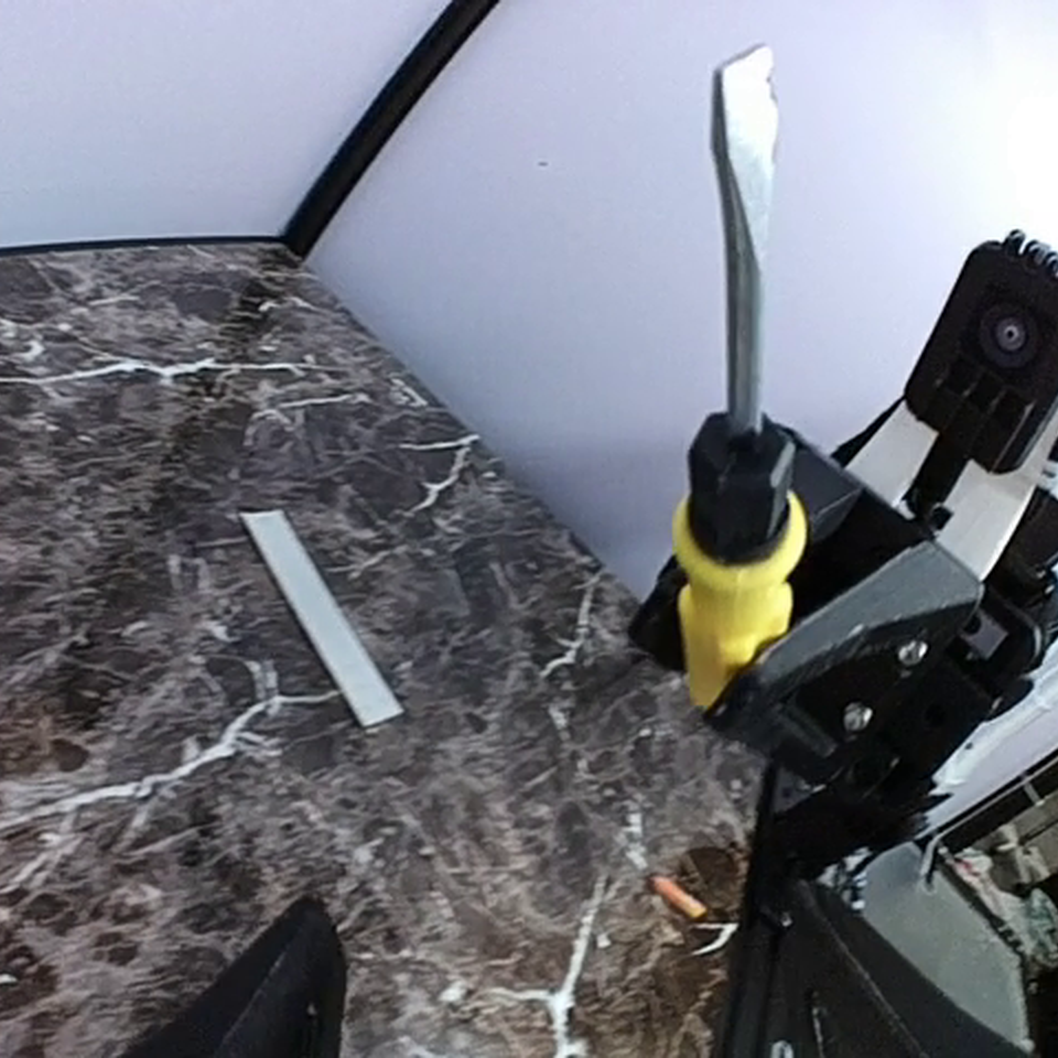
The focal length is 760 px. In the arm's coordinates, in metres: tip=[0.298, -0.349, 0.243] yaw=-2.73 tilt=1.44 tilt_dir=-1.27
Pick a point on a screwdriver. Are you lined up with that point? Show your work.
Screwdriver: pixel (739, 519)
Spot straight below the gripper: below the picture
Offset right in the picture ~ -0.011 m
Offset up in the picture ~ 0.034 m
Picture right, in the arm's axes = (cos(yaw), sin(yaw)) = (cos(-2.73), sin(-2.73)) = (-0.916, -0.400)
Picture up, in the arm's axes = (-sin(yaw), cos(yaw)) = (0.400, -0.916)
Move = offset right * picture right + offset up * picture up = -0.011 * (-0.916, -0.400) + 0.034 * (0.400, -0.916) = (0.024, -0.027) m
New position = tip + move = (0.298, -0.349) + (0.024, -0.027) = (0.322, -0.376) m
Length of the move = sqrt(0.024**2 + (-0.027)**2) = 0.036 m
Lined up (within 0.02 m)? 0.036 >= 0.02, so no
